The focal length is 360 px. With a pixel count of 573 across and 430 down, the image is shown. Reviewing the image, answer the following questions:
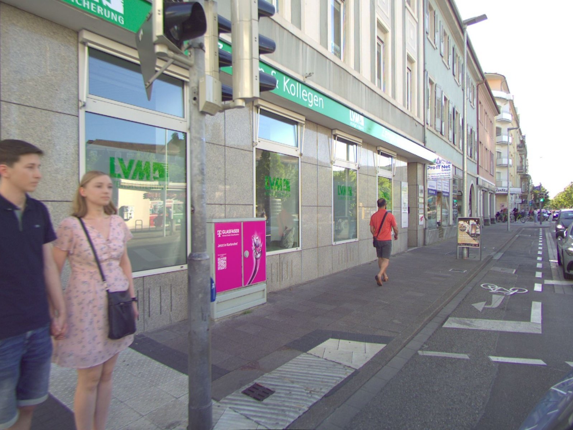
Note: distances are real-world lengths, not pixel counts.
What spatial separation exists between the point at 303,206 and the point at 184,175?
291 cm

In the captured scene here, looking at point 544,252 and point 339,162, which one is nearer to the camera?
point 339,162

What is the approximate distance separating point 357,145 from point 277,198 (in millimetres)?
3050

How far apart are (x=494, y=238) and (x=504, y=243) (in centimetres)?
263

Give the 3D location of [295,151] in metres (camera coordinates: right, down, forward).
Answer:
(0.17, -1.21, 6.99)

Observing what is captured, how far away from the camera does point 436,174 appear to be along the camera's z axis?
585 inches

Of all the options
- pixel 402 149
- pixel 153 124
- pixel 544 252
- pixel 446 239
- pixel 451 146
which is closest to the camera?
pixel 153 124

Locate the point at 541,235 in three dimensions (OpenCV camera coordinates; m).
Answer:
(14.70, 1.12, 20.93)

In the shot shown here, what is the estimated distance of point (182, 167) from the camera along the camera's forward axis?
195 inches

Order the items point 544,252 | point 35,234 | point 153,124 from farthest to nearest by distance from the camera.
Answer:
point 544,252 → point 153,124 → point 35,234

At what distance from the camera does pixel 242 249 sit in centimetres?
518

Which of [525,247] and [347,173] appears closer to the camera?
[347,173]

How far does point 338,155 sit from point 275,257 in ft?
14.4

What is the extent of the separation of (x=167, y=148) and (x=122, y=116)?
1.18 metres

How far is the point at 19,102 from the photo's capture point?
10.6 feet

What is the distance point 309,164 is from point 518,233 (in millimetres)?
20101

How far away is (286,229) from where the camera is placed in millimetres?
7303

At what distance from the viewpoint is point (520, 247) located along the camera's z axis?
14575mm

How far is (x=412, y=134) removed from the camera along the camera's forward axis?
13.2 metres

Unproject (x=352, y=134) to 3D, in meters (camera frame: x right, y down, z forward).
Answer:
(1.64, -1.92, 8.86)

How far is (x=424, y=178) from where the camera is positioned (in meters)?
14.7

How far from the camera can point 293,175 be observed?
7.32m
